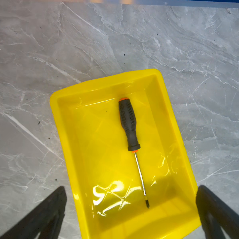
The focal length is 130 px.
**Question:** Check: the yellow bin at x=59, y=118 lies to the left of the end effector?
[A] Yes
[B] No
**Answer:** A

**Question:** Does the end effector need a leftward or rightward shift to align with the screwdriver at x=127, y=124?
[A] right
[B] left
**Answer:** B

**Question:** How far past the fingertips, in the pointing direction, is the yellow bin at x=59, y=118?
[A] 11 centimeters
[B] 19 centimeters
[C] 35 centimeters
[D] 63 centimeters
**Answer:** A

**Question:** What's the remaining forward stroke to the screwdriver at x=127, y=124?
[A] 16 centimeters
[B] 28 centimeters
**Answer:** A

